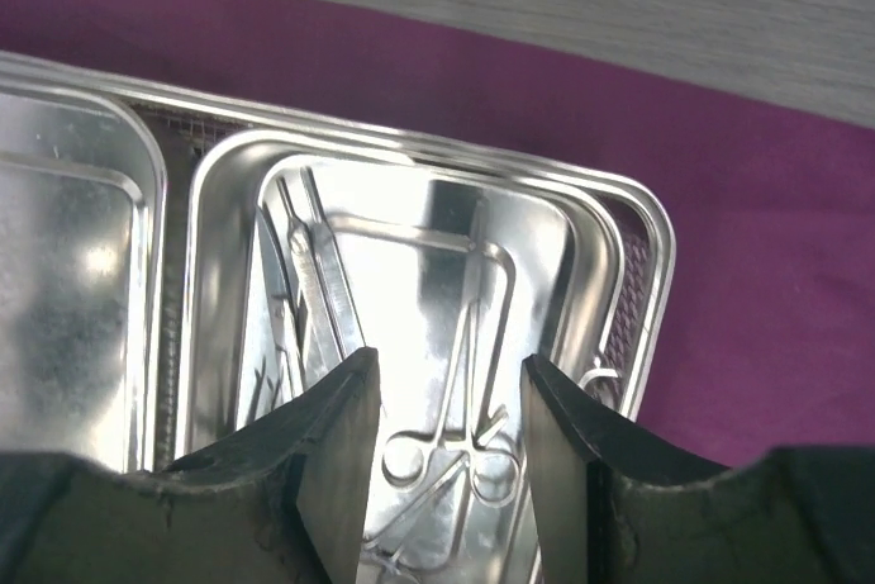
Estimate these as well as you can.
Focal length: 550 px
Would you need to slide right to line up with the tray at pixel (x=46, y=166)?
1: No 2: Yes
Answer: 1
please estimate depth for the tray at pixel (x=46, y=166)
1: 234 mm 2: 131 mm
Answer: 1
